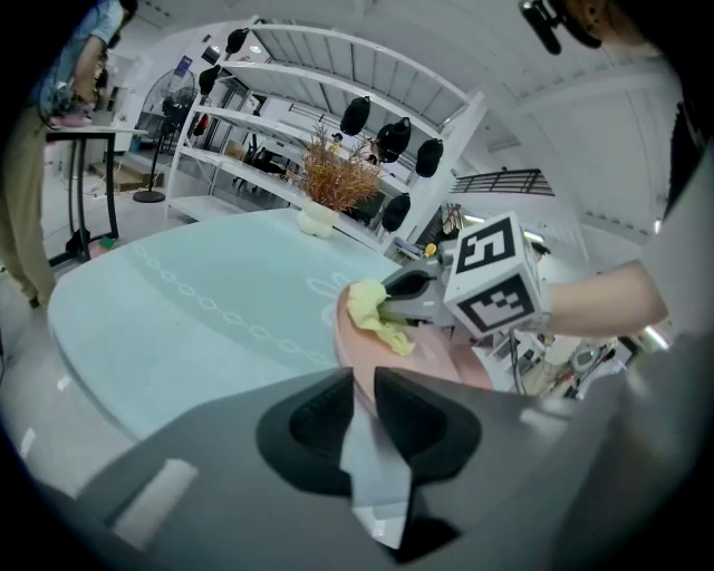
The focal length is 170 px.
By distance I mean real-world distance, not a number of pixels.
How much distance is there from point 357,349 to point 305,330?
59 millimetres

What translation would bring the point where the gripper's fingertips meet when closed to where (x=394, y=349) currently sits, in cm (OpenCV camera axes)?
(3.5, 3.3, 9.6)

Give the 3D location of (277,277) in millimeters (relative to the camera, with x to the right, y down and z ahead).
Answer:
(-108, -8, 204)

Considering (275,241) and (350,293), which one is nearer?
(350,293)

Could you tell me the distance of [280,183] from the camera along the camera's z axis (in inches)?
46.98

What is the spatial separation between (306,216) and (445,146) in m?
1.075

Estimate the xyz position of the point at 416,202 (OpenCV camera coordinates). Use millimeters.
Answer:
(500, -726, 1388)

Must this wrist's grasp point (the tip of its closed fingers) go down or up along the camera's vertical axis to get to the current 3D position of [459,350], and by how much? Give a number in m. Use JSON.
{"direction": "down", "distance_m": 0.060}

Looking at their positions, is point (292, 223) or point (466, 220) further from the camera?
point (466, 220)

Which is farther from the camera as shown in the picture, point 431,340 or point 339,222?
point 339,222

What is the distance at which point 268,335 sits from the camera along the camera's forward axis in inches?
5.22

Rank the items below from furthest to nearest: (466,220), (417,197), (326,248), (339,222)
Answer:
(466,220), (417,197), (339,222), (326,248)

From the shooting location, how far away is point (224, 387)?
0.081 meters

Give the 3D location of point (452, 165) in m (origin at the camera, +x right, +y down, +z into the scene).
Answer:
(0.821, -1.059, 1.222)

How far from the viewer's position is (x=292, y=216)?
1.511ft

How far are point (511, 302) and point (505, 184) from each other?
5.502m

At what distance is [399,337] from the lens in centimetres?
21.5

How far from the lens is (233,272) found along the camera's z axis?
0.166 meters

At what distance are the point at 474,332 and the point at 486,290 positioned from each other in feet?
0.176

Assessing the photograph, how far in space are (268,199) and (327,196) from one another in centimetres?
206.0

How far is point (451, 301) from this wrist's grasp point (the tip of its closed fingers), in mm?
73

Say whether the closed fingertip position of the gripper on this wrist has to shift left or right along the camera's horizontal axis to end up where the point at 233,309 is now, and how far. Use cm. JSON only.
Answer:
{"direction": "left", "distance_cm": 12.4}

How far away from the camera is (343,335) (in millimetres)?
176

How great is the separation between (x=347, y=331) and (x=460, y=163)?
7.921 meters

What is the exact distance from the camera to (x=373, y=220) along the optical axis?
1.818m

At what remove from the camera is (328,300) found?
0.222 metres

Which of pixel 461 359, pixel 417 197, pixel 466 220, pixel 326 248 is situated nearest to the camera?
pixel 461 359
